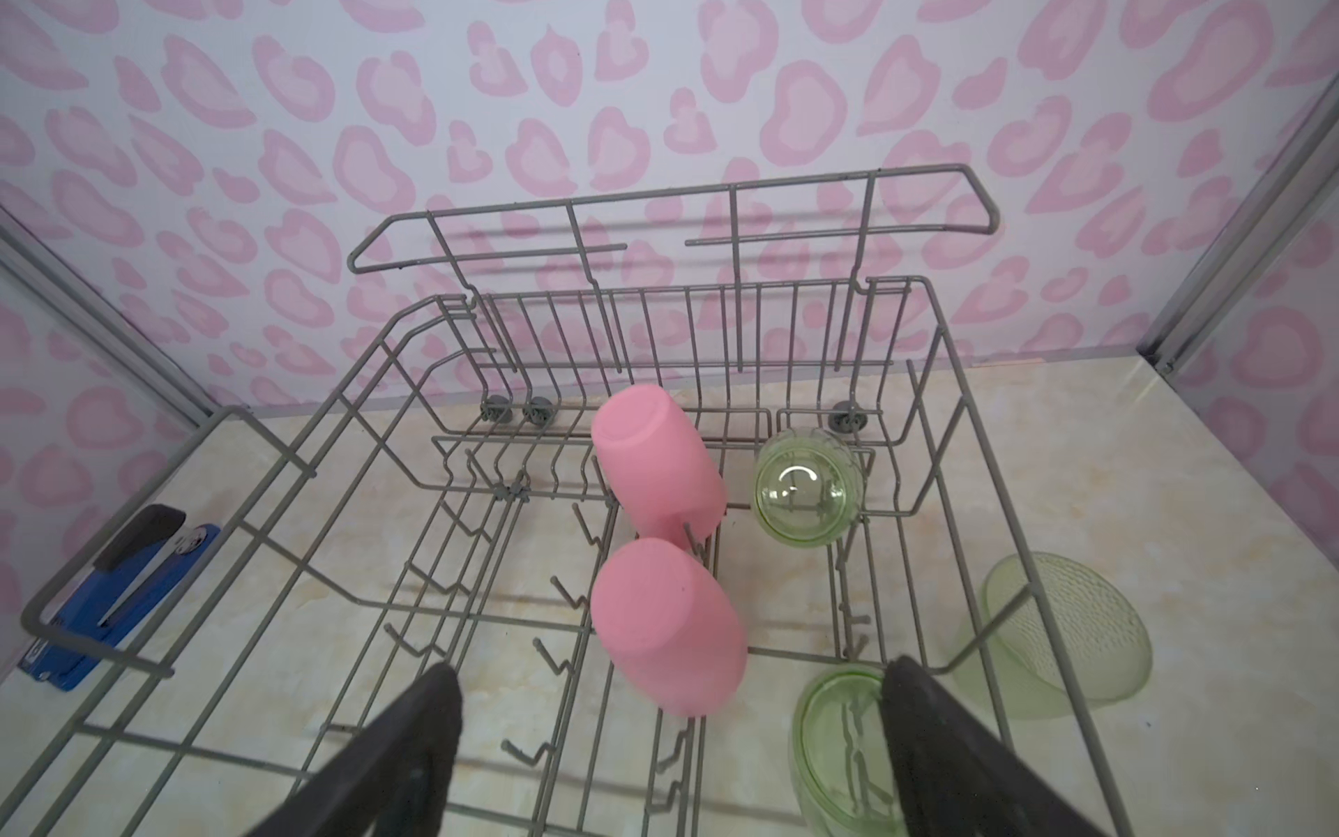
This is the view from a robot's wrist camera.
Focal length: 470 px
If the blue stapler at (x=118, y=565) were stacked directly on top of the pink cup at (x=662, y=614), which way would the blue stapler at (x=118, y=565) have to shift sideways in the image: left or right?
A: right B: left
A
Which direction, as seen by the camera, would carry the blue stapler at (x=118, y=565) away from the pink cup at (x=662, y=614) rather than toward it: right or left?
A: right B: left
B
